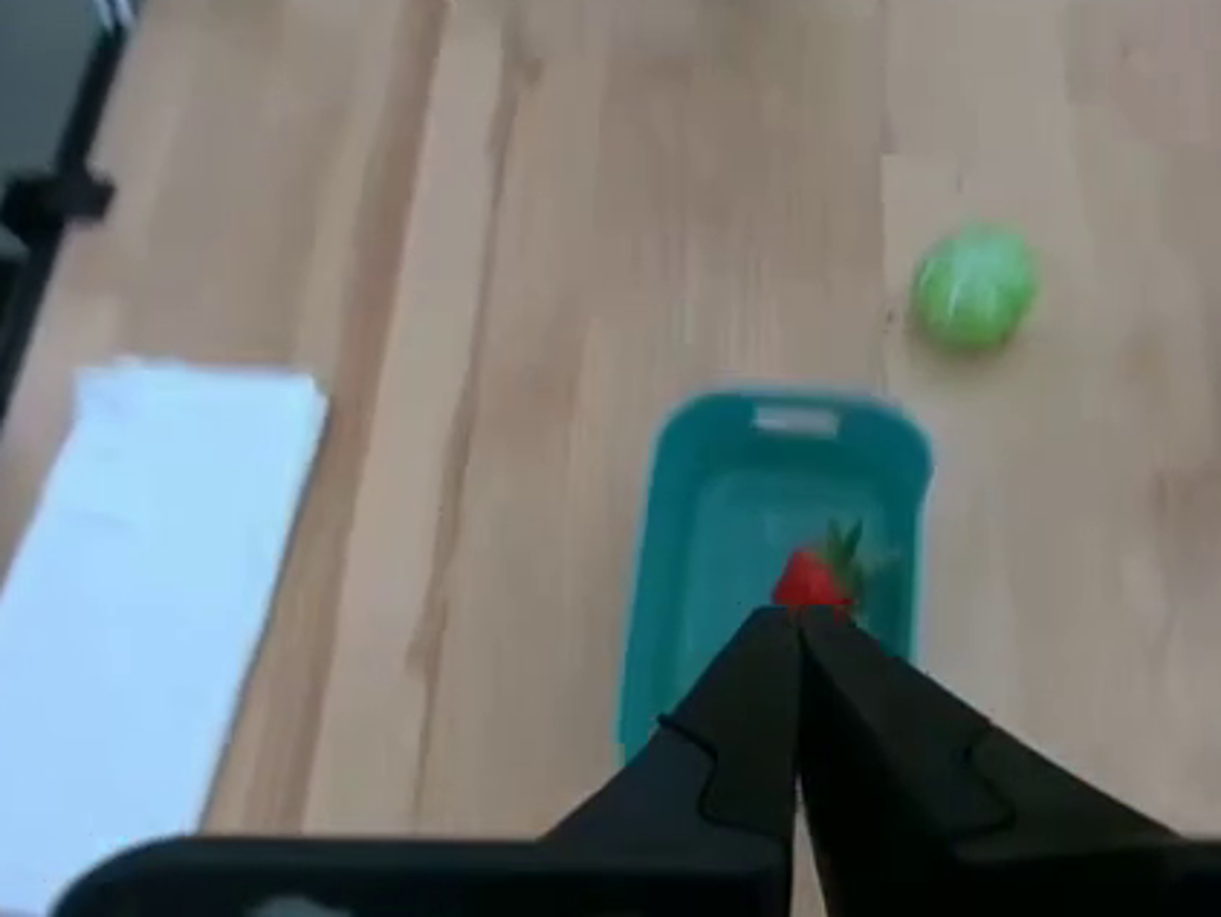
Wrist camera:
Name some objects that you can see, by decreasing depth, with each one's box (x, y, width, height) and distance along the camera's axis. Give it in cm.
1. teal plastic tray: [616, 391, 316, 370]; 40.0 cm
2. green ball: [911, 226, 128, 124]; 38.7 cm

